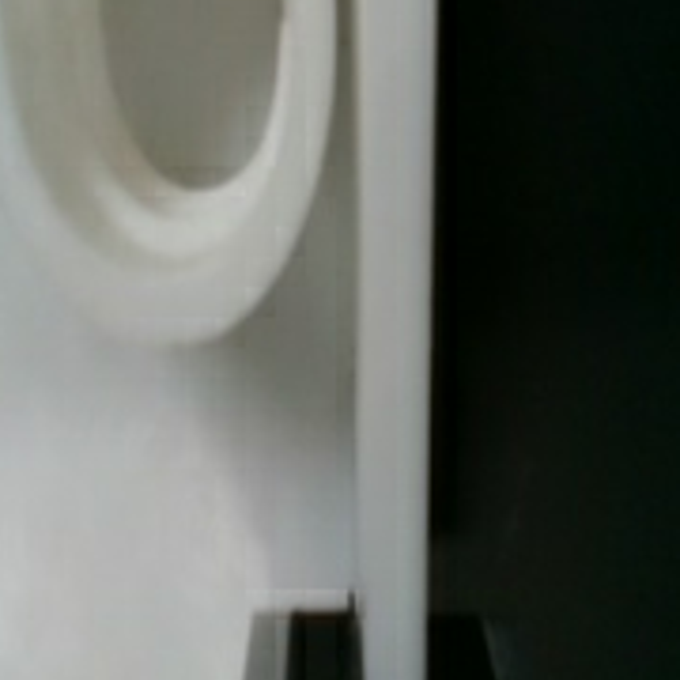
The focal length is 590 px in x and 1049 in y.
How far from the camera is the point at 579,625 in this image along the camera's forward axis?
113 mm

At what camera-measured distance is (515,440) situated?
0.351 feet

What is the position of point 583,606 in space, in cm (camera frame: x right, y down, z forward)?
(4.6, 2.8, 11.3)

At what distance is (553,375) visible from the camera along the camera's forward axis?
10.5 cm

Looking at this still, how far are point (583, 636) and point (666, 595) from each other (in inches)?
0.63

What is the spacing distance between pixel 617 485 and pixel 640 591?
0.54 inches

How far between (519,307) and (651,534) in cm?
3.6

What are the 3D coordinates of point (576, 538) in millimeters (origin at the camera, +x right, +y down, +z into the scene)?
(44, 21, 110)

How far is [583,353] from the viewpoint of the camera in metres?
0.105

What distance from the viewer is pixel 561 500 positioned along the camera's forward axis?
10.9cm

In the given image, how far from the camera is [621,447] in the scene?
108 millimetres

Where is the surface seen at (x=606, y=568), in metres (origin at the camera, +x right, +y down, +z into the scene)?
(0.050, 0.024, 0.112)

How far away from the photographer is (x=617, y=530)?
0.362ft

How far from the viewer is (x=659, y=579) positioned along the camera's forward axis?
0.112 meters

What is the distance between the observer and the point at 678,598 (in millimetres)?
113

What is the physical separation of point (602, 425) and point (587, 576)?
17 millimetres
